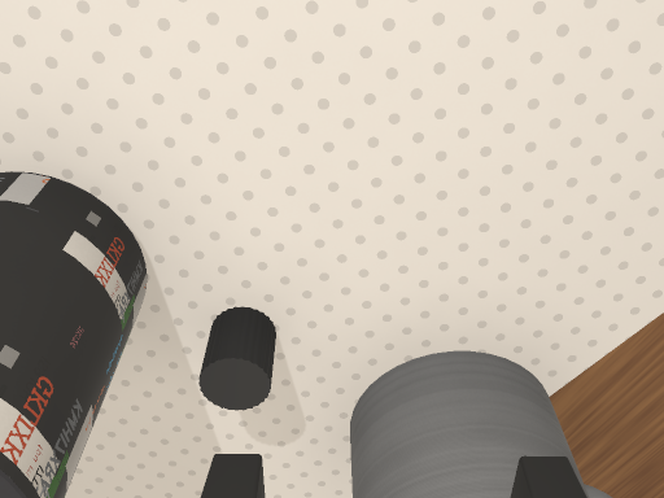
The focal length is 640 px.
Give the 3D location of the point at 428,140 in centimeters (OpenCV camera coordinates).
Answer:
(3.1, -3.5, 20.8)

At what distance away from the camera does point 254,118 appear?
0.668 ft

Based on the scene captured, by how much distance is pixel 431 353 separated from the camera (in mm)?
257

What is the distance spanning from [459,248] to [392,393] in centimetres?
6.4

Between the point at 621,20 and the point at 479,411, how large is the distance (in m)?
0.136

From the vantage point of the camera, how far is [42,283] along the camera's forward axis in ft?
0.565

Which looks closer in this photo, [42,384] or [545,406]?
[42,384]

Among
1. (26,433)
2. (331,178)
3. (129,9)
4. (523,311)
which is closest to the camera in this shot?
(26,433)

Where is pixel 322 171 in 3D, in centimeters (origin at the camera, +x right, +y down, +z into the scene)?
(-0.3, -2.6, 21.4)

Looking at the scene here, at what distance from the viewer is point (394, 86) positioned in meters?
0.198

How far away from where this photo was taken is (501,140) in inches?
8.19

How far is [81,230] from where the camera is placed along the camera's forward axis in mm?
197

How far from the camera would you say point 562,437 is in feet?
0.789

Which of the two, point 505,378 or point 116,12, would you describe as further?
point 505,378

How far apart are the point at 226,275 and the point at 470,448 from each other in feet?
0.343

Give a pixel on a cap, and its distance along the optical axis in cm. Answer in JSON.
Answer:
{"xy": [239, 359], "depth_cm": 22.0}

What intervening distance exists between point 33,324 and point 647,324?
21.7cm

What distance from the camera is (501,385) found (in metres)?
0.242
